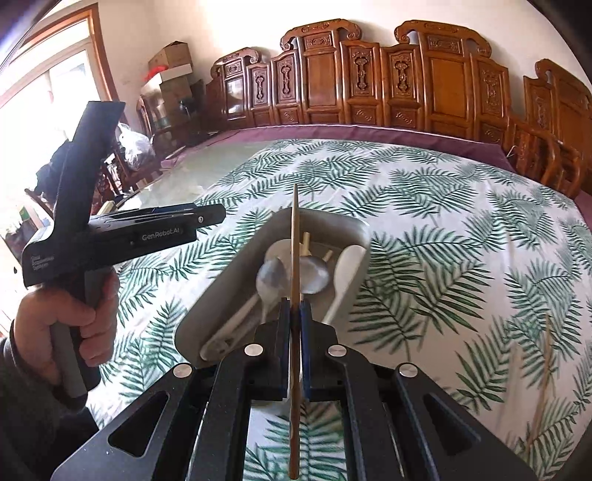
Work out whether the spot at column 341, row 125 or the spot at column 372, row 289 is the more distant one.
the spot at column 341, row 125
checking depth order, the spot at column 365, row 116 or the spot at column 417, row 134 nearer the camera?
the spot at column 417, row 134
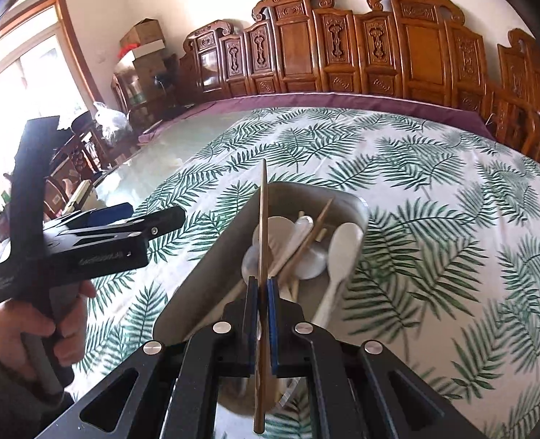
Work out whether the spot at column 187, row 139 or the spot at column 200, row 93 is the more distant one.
the spot at column 200, row 93
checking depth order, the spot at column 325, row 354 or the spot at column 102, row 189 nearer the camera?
the spot at column 325, row 354
